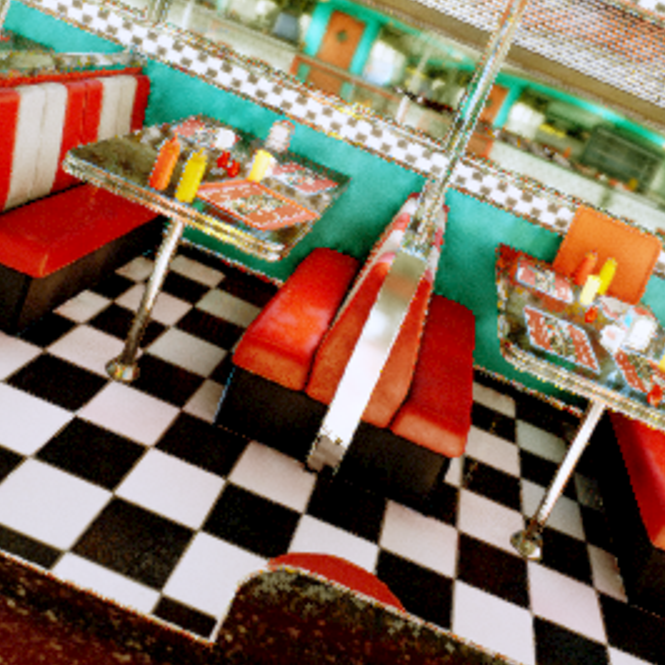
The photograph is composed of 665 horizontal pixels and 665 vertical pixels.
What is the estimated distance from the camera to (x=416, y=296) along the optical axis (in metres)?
3.39

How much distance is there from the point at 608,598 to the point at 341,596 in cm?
276

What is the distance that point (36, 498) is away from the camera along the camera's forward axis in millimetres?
3037

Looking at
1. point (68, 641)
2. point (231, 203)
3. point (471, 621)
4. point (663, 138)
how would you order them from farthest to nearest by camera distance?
point (663, 138) → point (231, 203) → point (471, 621) → point (68, 641)

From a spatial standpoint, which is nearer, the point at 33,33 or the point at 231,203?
the point at 231,203

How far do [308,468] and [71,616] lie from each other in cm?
258

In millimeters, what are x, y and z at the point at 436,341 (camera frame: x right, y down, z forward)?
(568, 22, 4297)

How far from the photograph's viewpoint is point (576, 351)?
3560mm

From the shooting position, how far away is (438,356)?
163 inches

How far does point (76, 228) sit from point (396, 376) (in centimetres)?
167

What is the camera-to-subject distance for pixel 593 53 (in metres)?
4.37

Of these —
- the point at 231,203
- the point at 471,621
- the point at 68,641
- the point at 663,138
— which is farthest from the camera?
the point at 663,138

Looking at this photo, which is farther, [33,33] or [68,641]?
[33,33]

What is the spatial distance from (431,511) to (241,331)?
4.97 feet

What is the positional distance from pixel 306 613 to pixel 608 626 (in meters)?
2.67

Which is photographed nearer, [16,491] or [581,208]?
[16,491]

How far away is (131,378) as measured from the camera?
3.84 metres

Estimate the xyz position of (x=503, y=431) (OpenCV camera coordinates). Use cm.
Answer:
(102, 54, 476)

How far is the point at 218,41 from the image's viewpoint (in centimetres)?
477

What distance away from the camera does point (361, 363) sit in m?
3.50

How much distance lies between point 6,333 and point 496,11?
3086 millimetres

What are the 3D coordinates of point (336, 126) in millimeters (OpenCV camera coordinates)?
(33, -1275, 4783)

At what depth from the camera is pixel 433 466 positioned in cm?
367
